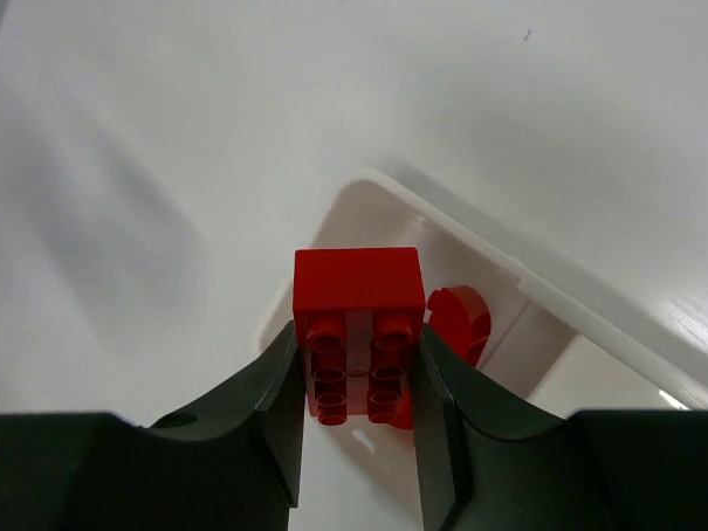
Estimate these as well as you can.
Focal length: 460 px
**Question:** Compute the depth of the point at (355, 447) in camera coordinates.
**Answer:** 0.177 m.

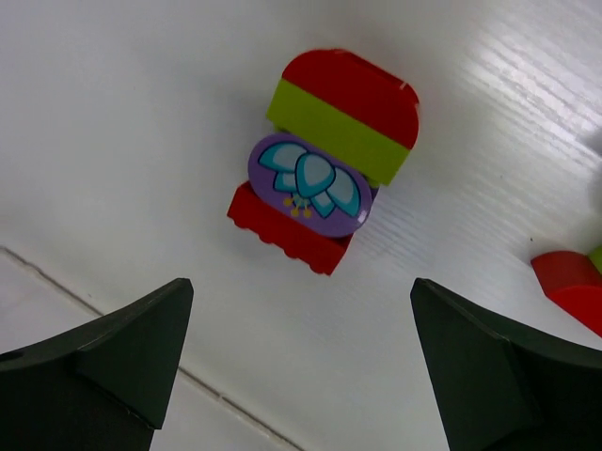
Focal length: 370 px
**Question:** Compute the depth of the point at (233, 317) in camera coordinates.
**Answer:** 0.268 m.

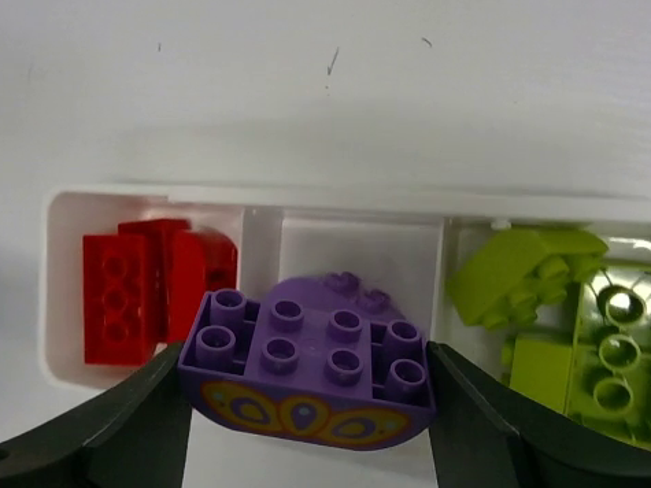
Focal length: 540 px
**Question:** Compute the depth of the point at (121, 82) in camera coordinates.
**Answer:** 0.314 m.

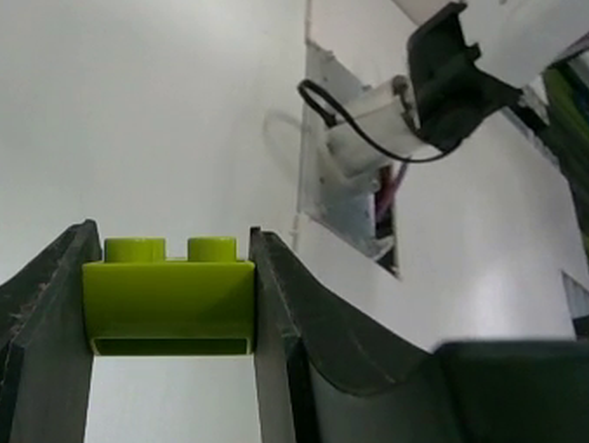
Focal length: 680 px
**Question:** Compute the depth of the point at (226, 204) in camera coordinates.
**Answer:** 0.481 m.

